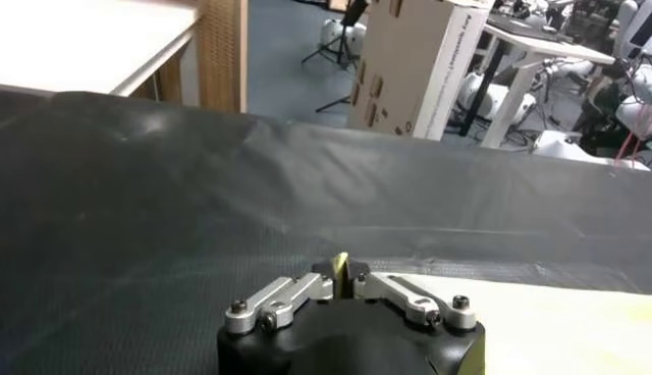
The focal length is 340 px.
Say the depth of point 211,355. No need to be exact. approx. 169mm
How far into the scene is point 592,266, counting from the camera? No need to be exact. approx. 273mm
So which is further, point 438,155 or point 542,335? point 438,155
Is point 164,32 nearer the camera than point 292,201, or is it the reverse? point 292,201
